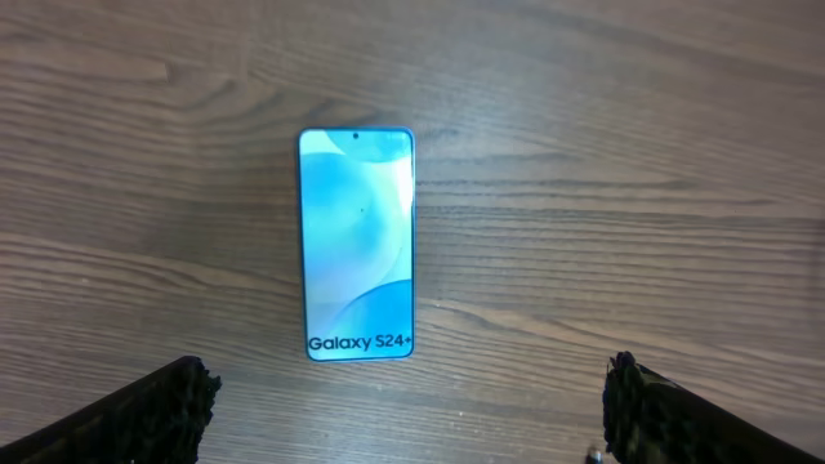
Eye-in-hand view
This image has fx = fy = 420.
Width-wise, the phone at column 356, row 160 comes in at 0.075 meters.
